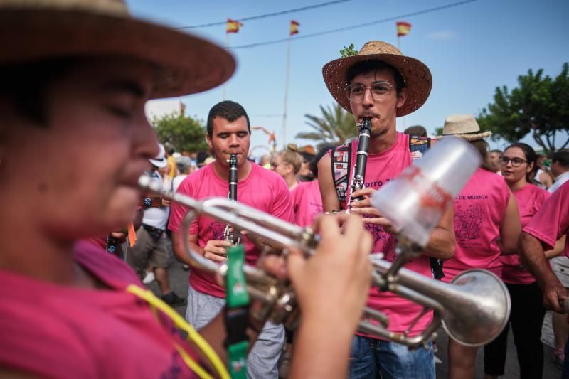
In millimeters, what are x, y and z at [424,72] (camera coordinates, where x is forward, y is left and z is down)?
(2898, -1067, -896)

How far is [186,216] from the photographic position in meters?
1.30

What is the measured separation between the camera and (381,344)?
2.63 m

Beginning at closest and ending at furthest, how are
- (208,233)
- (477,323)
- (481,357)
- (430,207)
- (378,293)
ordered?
1. (430,207)
2. (477,323)
3. (378,293)
4. (208,233)
5. (481,357)

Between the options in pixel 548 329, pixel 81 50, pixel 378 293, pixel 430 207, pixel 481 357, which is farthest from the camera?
pixel 548 329

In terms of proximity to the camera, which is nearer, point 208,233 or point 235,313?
point 235,313

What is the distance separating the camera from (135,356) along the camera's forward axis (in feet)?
3.23

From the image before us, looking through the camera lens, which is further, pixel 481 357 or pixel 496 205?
pixel 481 357

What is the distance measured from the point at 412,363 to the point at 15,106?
2.57 meters

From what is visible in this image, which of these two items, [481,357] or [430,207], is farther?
[481,357]

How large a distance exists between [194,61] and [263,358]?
295 cm

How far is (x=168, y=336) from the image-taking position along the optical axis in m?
1.20

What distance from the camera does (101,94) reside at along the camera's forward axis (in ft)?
3.15

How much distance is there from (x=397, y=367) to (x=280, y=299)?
175cm

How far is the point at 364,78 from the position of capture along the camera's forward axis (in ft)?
9.45

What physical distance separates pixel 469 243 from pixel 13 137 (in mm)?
4155

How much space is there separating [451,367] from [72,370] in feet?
12.9

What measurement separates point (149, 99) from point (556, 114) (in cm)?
2655

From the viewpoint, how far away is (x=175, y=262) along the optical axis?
33.1ft

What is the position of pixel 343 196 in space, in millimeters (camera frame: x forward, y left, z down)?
(2930, -458, 55)

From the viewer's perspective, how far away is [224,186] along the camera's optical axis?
11.9 feet

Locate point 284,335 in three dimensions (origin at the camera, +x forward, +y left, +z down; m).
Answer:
(3.55, 0.00, 1.37)

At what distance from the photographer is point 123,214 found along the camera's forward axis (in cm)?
103
